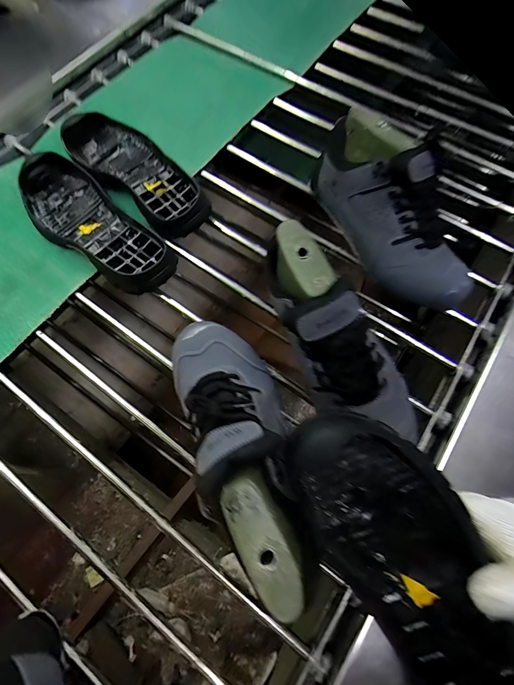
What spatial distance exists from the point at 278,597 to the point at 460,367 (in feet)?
1.092

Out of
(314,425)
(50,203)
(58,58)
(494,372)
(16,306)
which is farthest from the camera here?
(58,58)

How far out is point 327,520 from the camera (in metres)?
0.275

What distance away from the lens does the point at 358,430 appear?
24.8cm

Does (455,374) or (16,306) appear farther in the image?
(16,306)

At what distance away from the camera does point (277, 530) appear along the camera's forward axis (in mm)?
244

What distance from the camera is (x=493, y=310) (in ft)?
1.427

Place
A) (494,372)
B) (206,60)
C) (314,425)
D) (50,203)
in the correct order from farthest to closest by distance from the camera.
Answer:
(206,60) > (50,203) > (494,372) > (314,425)

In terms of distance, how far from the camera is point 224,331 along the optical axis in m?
0.360

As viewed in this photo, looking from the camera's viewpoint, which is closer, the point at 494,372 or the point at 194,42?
the point at 494,372

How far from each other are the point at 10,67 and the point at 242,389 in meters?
0.903

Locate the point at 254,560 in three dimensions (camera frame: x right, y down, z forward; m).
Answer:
(-0.002, 0.165, 0.240)

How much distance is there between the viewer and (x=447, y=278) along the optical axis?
1.296 ft

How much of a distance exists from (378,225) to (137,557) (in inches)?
25.00

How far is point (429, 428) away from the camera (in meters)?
0.380

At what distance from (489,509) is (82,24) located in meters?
1.031

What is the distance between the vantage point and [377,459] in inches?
10.35

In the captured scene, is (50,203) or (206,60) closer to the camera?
(50,203)

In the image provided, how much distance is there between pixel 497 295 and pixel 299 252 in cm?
31.5

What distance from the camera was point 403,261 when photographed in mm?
396

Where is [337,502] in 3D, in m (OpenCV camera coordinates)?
(0.069, 0.138, 0.273)

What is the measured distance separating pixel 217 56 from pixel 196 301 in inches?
19.68

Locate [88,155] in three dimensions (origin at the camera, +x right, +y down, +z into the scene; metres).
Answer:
(-0.279, -0.309, 0.526)
